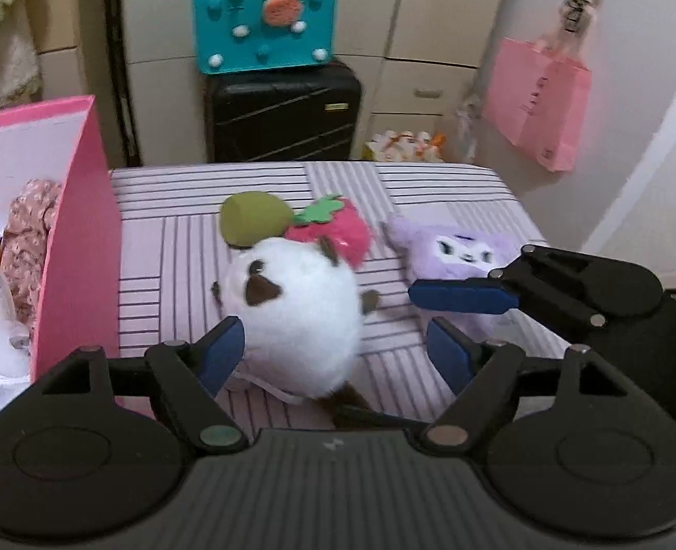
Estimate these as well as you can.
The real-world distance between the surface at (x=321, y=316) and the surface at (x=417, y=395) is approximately 3 inches.
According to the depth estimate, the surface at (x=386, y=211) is 13 inches from the camera.
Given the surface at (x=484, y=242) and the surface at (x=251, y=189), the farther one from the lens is the surface at (x=251, y=189).
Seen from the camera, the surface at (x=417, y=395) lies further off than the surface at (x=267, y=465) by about 7 inches.
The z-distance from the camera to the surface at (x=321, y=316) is 7 inches.
